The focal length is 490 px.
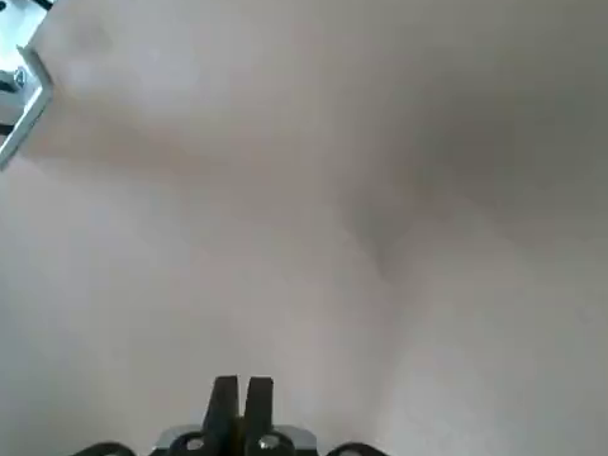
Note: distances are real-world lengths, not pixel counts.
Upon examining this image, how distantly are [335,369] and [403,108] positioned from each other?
0.12 metres

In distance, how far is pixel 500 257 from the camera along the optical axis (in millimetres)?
201

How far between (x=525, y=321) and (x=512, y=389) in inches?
1.12

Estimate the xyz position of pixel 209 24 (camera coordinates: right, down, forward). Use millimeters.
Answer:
(-50, -107, 255)

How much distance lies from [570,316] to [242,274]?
146 millimetres

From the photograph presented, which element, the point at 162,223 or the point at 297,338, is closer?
the point at 297,338

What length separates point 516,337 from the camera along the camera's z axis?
20.0 centimetres

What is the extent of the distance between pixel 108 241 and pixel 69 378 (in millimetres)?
99

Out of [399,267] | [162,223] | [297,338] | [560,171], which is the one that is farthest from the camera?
[162,223]

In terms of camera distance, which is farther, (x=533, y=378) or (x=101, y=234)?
(x=101, y=234)

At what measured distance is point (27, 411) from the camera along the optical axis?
0.33 meters

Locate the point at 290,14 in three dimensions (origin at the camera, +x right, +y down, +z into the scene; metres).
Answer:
(-0.007, -0.102, 0.235)

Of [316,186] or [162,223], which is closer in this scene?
[316,186]

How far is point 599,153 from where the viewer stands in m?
0.19

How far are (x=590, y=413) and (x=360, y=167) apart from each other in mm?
132

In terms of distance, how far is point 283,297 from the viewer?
24.3 centimetres

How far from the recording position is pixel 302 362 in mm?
240

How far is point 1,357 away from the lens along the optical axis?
1.119 ft

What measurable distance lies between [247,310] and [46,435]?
19.3 cm

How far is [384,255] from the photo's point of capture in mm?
221

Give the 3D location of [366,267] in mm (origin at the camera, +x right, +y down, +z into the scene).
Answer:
(28, 18, 225)

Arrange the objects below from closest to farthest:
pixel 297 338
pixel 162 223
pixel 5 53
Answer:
pixel 297 338 < pixel 162 223 < pixel 5 53

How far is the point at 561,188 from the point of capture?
0.19 meters
